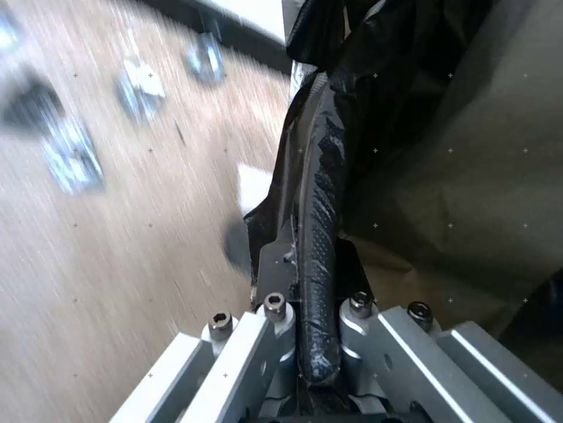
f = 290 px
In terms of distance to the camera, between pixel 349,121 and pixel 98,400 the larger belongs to pixel 98,400.
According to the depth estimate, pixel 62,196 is 31.0cm from the camera.
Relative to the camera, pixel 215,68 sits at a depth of 45.3cm.
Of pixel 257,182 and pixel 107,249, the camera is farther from pixel 257,182.
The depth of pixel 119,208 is 33.2cm.
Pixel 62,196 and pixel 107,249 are 6.6cm apart.
